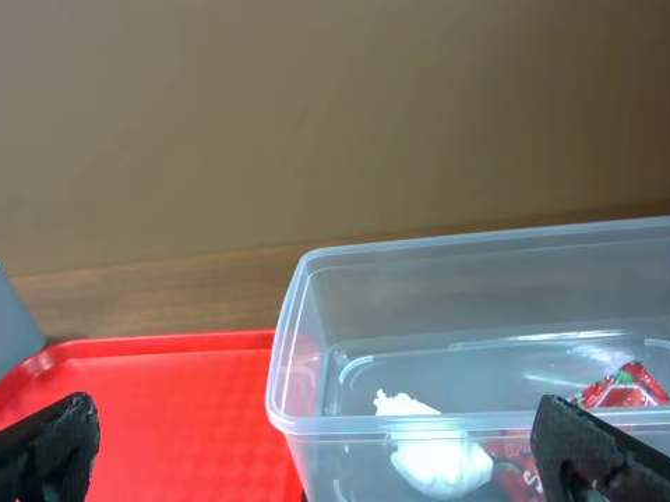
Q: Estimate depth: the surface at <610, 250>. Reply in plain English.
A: In this image, the depth of the surface at <610, 250> is roughly 13.7in.
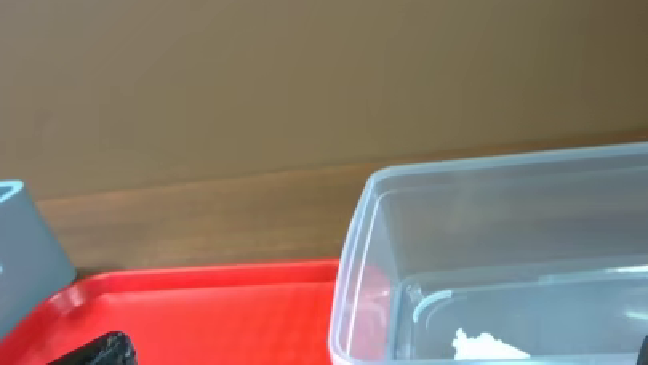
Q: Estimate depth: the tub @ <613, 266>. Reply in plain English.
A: In this image, the depth of the tub @ <613, 266> is roughly 14.0in.
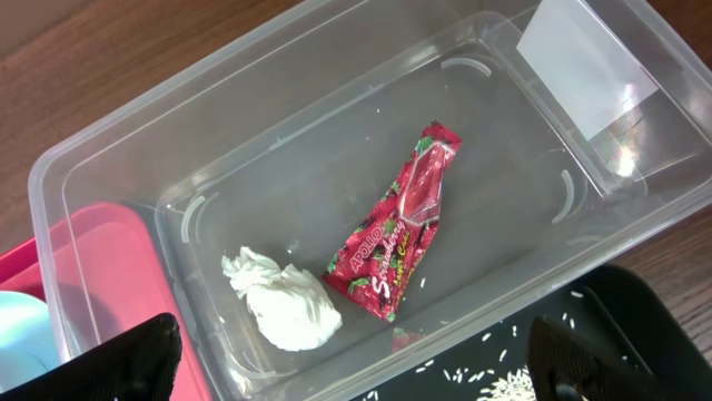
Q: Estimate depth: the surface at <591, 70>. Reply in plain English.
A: In this image, the depth of the surface at <591, 70> is roughly 8.0in.
